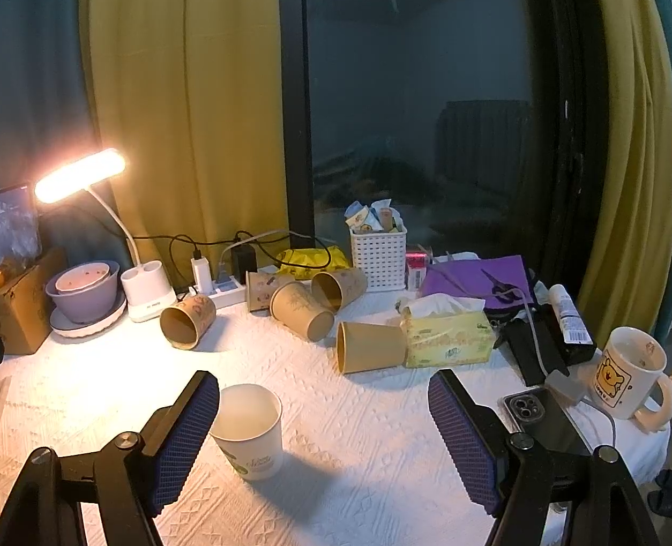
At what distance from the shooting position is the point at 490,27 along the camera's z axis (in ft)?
2.304

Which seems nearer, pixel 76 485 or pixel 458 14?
pixel 76 485

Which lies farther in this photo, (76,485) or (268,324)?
(268,324)

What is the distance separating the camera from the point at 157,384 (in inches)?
15.28

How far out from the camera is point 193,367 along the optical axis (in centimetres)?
42.9

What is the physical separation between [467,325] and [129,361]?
1.631 ft

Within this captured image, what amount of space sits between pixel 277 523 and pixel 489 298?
0.458m

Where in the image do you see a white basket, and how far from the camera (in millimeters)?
(378, 255), 588 millimeters

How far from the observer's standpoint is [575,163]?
753 mm

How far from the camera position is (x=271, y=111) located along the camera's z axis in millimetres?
506

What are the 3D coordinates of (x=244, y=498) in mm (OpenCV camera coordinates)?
(-85, 213, 251)

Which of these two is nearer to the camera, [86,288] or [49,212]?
[86,288]

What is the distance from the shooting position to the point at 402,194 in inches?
30.66

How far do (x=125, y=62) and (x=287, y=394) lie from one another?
58.4 centimetres

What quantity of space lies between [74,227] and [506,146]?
3.830 feet

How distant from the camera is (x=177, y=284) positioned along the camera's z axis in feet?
2.021

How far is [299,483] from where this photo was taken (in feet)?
0.888

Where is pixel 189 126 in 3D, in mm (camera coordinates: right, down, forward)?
(-251, -258, 495)
